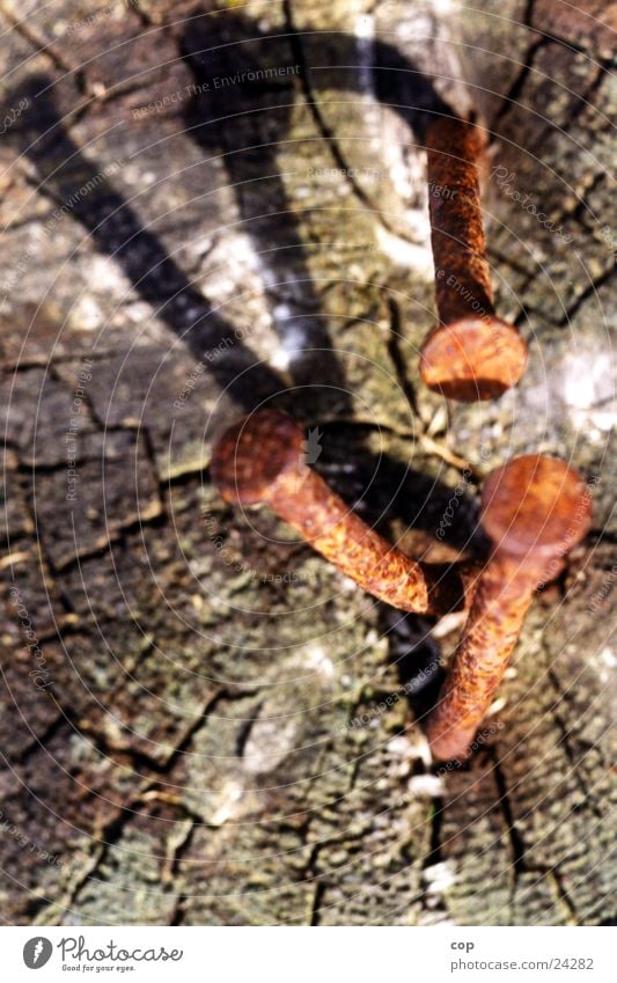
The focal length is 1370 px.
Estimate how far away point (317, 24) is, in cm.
16.6
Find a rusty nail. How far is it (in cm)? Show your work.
Pixel: (507, 586)
Endpoints: (442, 760), (556, 459)
Span in pixels = sqrt((556 - 442)**2 + (760 - 459)**2) = 322 px
Real span ~ 3.0 cm
Distance = focal length * real span / span in pixels = 1370 * 3.0 / 322 = 12.8 cm
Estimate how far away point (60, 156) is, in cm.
16.4
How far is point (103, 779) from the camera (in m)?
0.151
